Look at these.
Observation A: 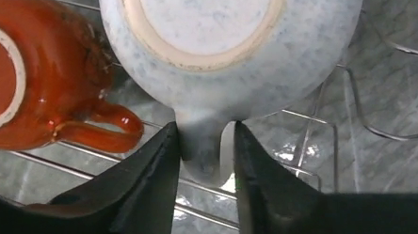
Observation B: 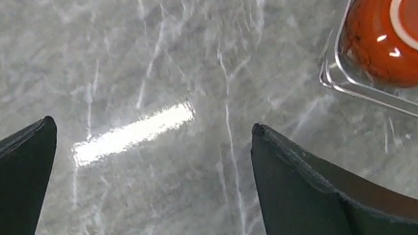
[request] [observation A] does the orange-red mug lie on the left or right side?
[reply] left
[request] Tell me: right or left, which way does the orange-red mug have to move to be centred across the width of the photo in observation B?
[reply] left
